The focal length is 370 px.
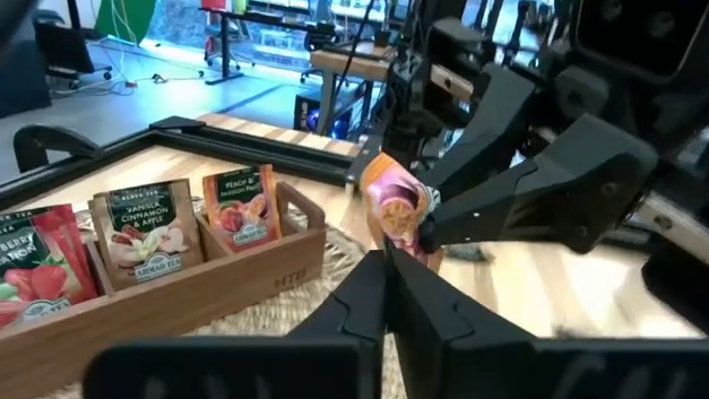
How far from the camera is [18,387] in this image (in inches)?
7.78

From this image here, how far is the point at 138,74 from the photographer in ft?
12.084

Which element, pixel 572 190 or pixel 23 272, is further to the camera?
pixel 23 272

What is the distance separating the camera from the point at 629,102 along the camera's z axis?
14.3cm

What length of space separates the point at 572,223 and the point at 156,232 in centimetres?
26.8

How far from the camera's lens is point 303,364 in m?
0.035

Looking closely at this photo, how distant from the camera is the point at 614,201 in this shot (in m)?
0.133

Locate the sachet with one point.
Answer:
(405,241)

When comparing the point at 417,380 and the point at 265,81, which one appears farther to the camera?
the point at 265,81

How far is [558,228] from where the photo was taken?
0.513ft

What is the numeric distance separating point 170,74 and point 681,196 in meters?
4.486

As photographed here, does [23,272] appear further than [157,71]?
No

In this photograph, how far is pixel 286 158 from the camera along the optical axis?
1.760 ft

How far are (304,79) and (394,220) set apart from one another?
13.882ft

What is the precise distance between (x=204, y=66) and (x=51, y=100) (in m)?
1.755

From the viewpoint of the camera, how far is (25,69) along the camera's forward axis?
2621mm

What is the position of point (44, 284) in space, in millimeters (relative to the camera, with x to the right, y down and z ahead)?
(-194, 53, 226)

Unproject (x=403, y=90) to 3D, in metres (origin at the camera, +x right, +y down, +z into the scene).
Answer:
(0.056, -0.125, 0.422)
